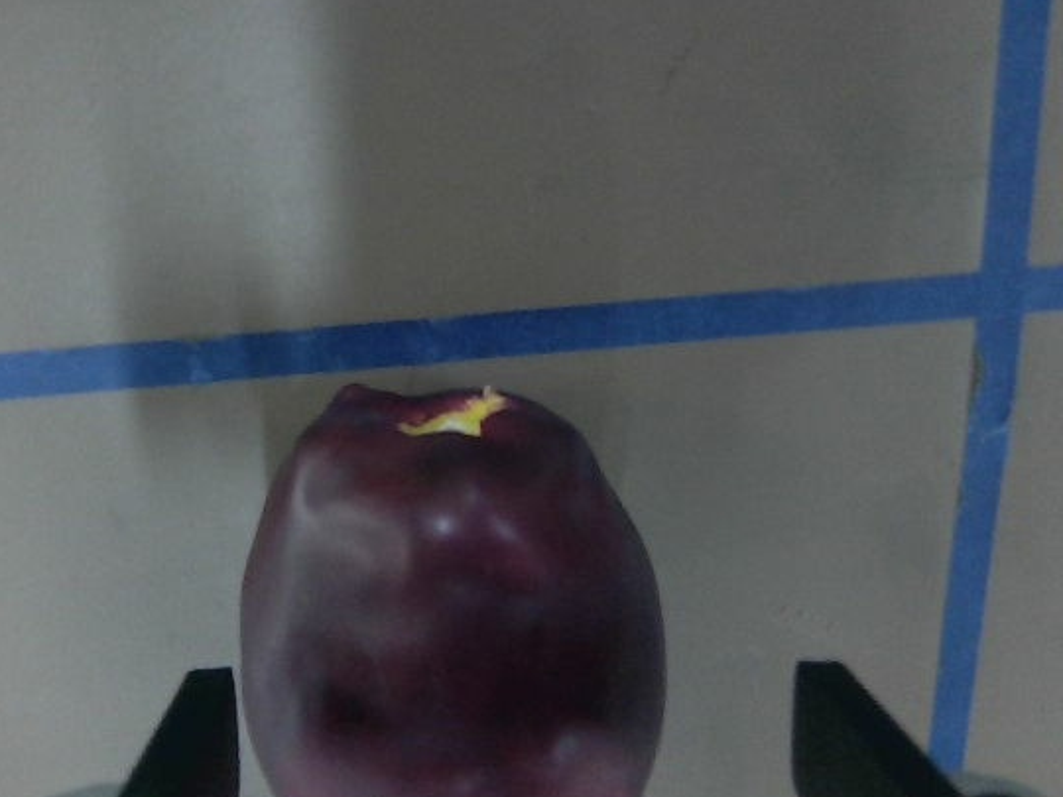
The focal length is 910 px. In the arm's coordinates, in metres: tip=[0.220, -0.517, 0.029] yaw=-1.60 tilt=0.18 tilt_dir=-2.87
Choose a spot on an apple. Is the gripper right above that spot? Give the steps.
Apple: pixel (453, 640)
Going straight down, the gripper lands at: (509, 684)
Offset right in the image ~ -0.009 m
Offset up in the image ~ 0.014 m
Image right, in the arm's axes = (cos(yaw), sin(yaw)) = (cos(-1.60), sin(-1.60)) = (-0.029, -1.000)
Image up, in the arm's axes = (-sin(yaw), cos(yaw)) = (1.000, -0.029)
Move = offset right * image right + offset up * image up = -0.009 * (-0.029, -1.000) + 0.014 * (1.000, -0.029) = (0.014, 0.009) m
Target = tip + move = (0.220, -0.517) + (0.014, 0.009) = (0.234, -0.508) m
Distance to move = sqrt(0.014**2 + 0.009**2) = 0.017 m
Lined up (within 0.02 m)? 0.017 < 0.02, so yes
